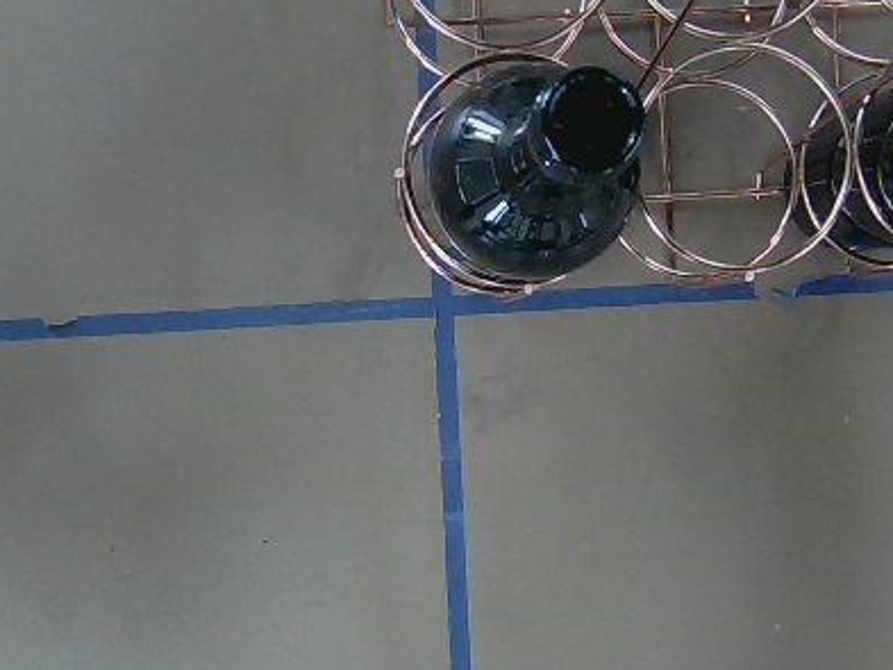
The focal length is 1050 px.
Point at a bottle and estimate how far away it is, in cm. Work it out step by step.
Pixel: (521, 214)
Opposite edges: (536, 67), (536, 280)
Span in the image = 280 - 67 = 213 px
Physical span: about 6.9 cm
Distance from the camera = focal length * physical span / span in the image = 1050 * 6.9 / 213 = 34.0 cm
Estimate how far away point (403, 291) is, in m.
0.511
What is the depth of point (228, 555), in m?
0.513
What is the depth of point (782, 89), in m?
0.518
